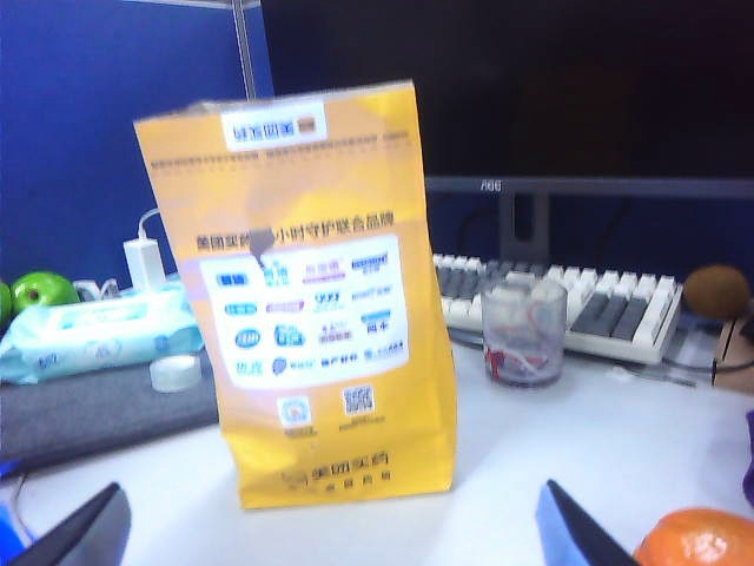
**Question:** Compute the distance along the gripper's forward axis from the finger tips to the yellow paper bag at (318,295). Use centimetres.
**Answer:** 19.7cm.

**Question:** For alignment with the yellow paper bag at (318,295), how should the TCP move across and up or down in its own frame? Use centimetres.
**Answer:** Left 3.3cm / down 8.7cm.

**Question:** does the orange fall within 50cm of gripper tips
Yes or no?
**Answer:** Yes.

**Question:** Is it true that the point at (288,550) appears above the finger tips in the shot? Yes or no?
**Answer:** No.

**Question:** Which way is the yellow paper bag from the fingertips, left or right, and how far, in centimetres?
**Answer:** Left 3.3cm.

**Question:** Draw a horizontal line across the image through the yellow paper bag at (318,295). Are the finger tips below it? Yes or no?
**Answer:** Yes.

